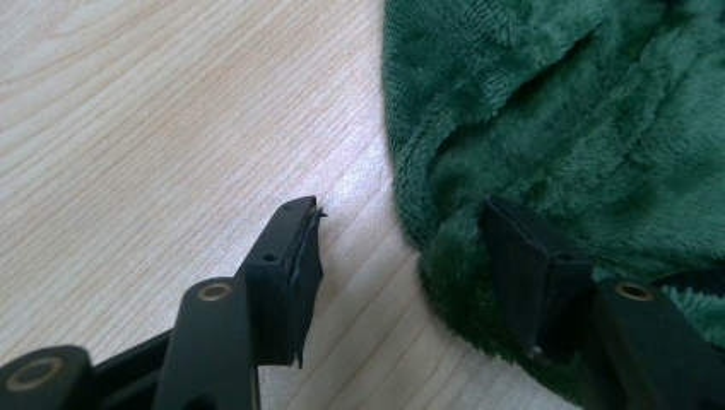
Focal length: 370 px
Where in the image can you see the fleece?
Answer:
x=582, y=111
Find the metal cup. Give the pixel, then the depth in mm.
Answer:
There isn't a metal cup in this view.
